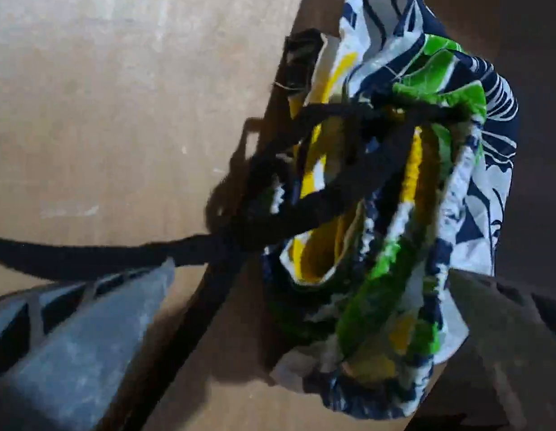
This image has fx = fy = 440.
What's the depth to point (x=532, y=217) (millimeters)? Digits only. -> 861
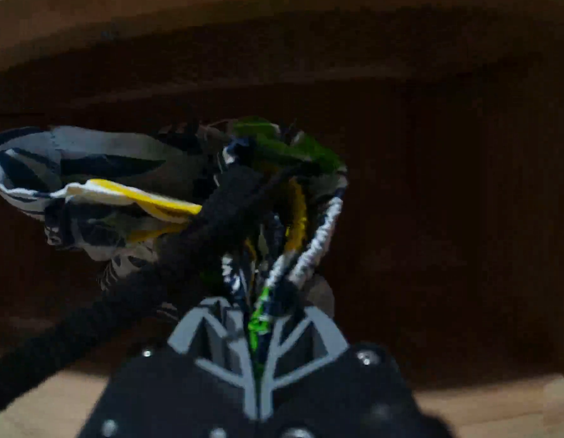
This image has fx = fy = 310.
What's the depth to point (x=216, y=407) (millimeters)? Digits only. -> 61
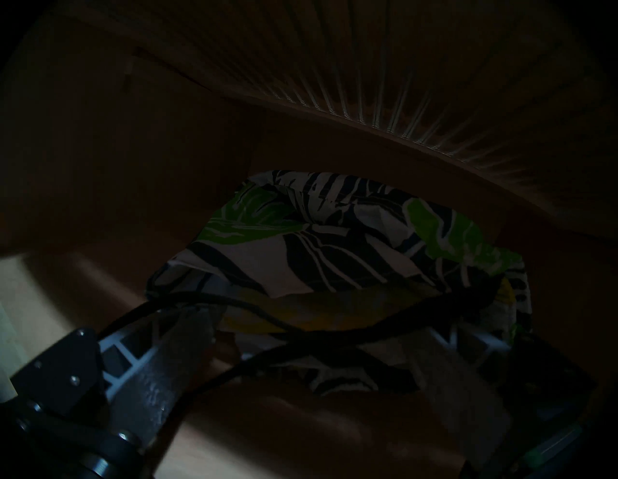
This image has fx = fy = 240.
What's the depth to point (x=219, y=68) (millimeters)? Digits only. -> 166
